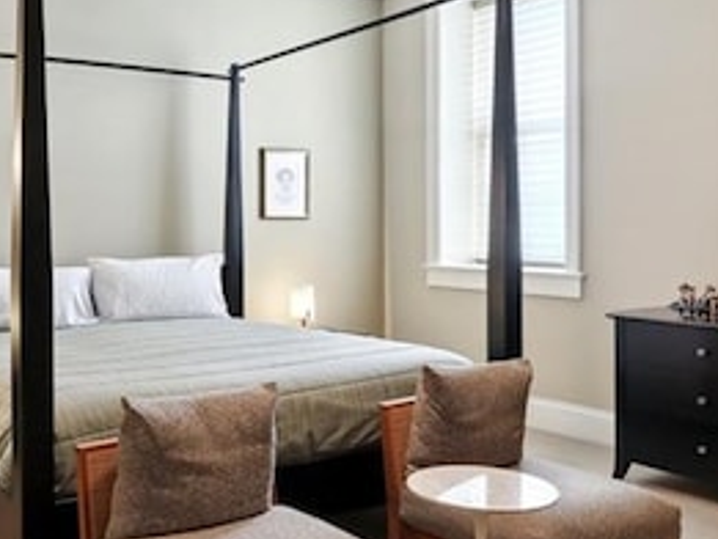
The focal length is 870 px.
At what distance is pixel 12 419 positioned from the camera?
261 cm

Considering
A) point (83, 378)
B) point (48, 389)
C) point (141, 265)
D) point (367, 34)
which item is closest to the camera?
point (48, 389)

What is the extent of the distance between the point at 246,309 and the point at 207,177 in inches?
36.1

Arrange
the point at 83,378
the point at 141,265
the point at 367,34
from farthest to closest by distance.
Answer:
the point at 367,34 → the point at 141,265 → the point at 83,378

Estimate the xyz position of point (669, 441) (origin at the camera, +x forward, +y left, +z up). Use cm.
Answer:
(432, -139, -79)

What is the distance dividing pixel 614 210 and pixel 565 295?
577 mm

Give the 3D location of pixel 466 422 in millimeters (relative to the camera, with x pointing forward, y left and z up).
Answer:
(3045, -340, -514)

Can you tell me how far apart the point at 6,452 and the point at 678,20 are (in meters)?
3.95

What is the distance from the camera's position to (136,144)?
526 cm

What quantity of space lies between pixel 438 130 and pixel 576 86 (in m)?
1.09

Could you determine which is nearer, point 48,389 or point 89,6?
point 48,389

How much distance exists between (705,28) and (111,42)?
10.6ft

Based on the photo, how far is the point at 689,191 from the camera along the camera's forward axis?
15.8ft

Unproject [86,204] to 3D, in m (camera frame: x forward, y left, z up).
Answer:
(5.06, 1.65, 0.39)

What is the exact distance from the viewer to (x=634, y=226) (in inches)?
199

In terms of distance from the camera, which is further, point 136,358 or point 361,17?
point 361,17

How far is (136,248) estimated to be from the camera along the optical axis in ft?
17.3

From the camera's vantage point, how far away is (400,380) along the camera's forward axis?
135 inches

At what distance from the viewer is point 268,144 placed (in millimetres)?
5912

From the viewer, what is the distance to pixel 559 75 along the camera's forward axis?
17.8 feet

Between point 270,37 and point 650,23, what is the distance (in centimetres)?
236

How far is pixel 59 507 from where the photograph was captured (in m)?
2.55

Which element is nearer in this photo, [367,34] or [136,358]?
[136,358]
